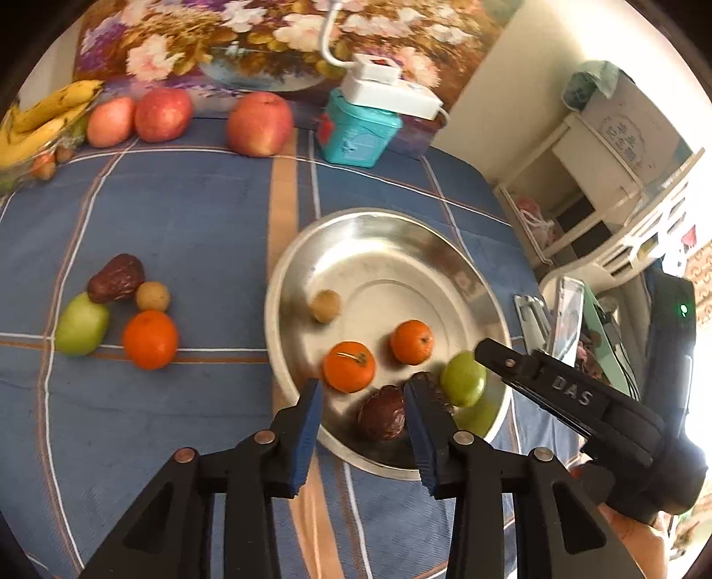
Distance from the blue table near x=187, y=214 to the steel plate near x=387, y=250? 19.3 centimeters
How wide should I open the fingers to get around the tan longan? 2.6 centimeters
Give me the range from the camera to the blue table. 19.3 centimeters
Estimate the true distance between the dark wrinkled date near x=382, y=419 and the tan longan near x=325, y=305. 9.0 centimeters
